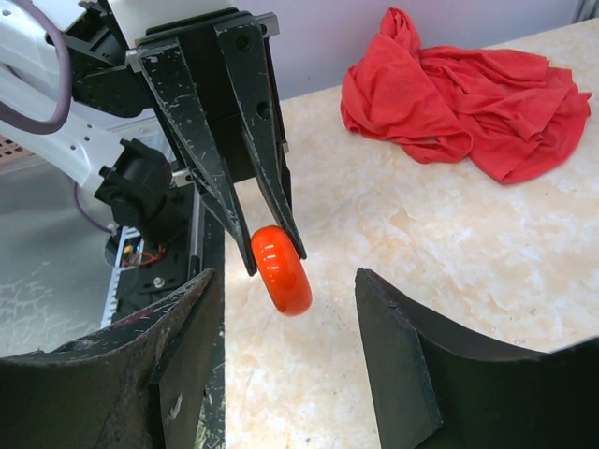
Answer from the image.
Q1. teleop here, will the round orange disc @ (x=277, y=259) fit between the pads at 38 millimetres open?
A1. Yes

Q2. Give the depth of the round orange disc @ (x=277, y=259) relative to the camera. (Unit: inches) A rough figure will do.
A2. 7 inches

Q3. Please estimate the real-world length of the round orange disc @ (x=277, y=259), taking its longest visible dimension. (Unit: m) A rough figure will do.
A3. 0.05 metres

